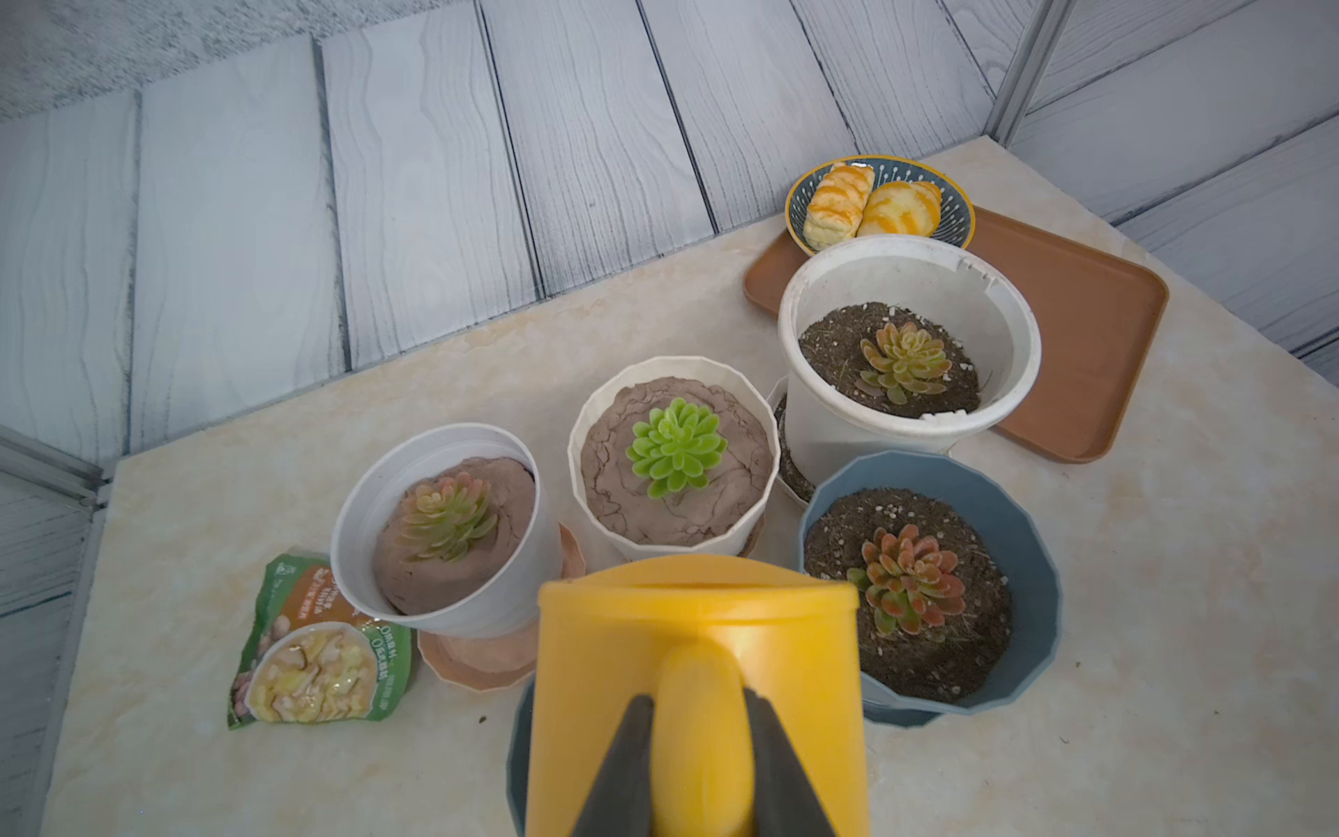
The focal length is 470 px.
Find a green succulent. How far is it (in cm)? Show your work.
Position in the image: (676, 448)
Endpoints: (630, 460), (717, 434)
Size in the image = √((717 − 630)² + (460 − 434)²) = 91 px
Actual size ≈ 5.9 cm
Distance from the camera = focal length × actual size / size in the image = 470 × 5.9 / 91 = 30.5 cm
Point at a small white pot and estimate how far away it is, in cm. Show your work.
Position in the image: (704, 370)
Endpoints: (569, 462), (779, 451)
Size in the image = √((779 − 569)² + (462 − 451)²) = 210 px
Actual size ≈ 13.7 cm
Distance from the camera = focal length × actual size / size in the image = 470 × 13.7 / 210 = 30.7 cm
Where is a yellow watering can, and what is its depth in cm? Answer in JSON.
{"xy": [699, 730], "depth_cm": 6.3}
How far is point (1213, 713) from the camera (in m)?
0.322
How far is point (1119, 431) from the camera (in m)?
0.427
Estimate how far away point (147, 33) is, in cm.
32.1
